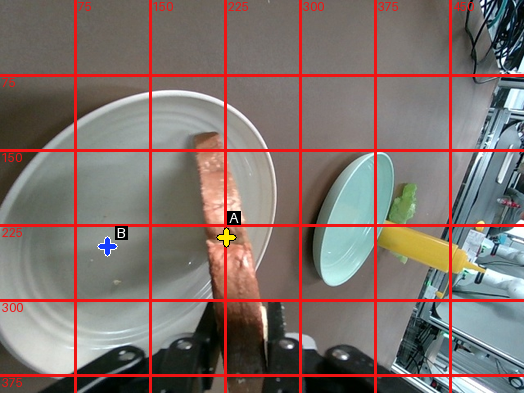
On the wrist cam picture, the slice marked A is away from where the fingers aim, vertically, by 4.6 cm up.
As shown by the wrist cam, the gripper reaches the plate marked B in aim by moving up.
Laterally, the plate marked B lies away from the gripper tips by 8.9 cm left.
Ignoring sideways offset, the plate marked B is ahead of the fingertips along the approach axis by 3.8 cm.
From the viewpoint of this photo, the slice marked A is 14.9 cm away.
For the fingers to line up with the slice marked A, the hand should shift 0.8 cm left.
